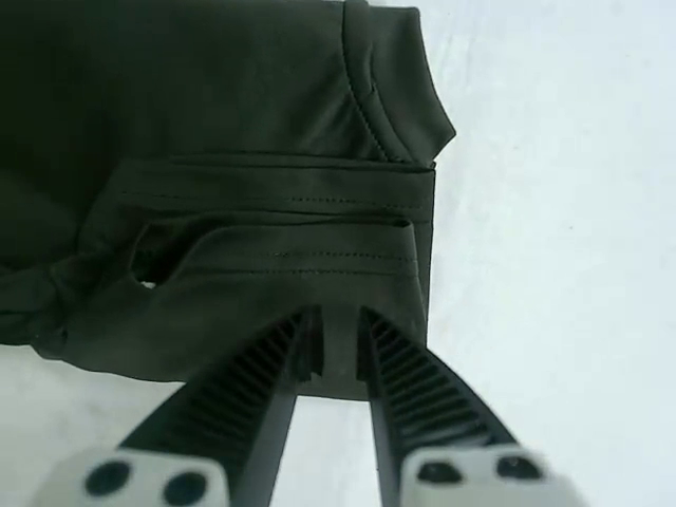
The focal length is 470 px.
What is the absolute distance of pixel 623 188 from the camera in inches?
7.90

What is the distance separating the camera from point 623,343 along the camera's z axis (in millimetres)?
206

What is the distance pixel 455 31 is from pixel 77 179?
0.489 feet

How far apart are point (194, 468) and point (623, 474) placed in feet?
0.691

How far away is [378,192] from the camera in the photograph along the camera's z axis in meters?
0.173

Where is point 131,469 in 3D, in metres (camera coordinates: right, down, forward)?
(-0.034, 0.033, 0.074)

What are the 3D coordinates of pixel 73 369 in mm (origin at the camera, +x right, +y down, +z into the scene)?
(-101, 42, 176)

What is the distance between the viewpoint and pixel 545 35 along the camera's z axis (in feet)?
0.624

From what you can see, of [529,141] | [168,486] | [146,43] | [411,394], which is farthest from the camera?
[529,141]

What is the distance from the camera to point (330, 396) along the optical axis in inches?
7.27

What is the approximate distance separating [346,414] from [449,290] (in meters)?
0.065

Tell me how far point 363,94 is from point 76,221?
0.109 metres

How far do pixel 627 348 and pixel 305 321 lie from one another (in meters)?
0.156

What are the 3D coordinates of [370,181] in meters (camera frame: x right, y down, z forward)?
(0.008, -0.026, 0.172)

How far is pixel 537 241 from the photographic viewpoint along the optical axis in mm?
197

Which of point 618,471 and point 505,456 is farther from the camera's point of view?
point 618,471

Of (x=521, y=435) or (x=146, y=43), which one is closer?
(x=146, y=43)

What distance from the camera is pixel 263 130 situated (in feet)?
0.547

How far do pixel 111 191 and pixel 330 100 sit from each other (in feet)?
0.267

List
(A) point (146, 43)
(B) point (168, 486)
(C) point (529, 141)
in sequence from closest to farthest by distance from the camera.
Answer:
1. (B) point (168, 486)
2. (A) point (146, 43)
3. (C) point (529, 141)

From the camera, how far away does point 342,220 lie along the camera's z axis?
0.565 ft

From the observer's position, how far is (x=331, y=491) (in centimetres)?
19.3
